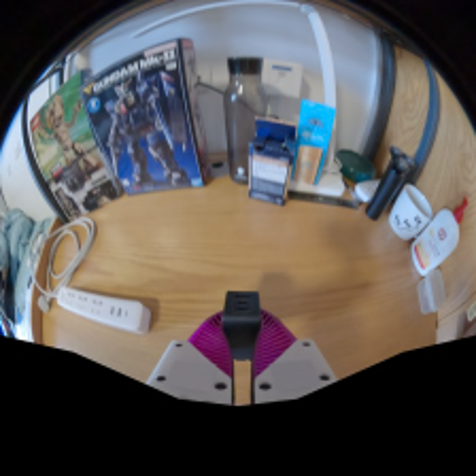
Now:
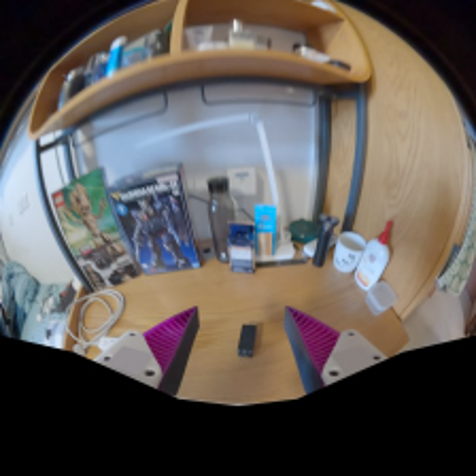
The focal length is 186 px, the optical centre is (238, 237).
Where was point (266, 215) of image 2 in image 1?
[318, 119]
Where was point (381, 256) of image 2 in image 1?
[451, 235]
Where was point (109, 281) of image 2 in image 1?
[83, 206]
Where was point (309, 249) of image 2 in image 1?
[362, 191]
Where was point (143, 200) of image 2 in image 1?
[122, 85]
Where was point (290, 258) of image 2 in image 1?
[336, 195]
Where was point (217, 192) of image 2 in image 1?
[242, 72]
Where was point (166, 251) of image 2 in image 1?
[154, 159]
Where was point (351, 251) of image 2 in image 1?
[419, 213]
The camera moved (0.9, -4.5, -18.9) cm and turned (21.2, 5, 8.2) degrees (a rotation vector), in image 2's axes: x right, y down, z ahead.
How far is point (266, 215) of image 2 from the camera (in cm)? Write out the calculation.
Same point in image 1: (318, 119)
Lens distortion: too large to triangulate
Depth by eye: about 47.4 cm
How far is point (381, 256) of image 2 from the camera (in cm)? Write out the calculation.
Same point in image 1: (451, 235)
Lens distortion: too large to triangulate
Depth by eye: about 35.2 cm
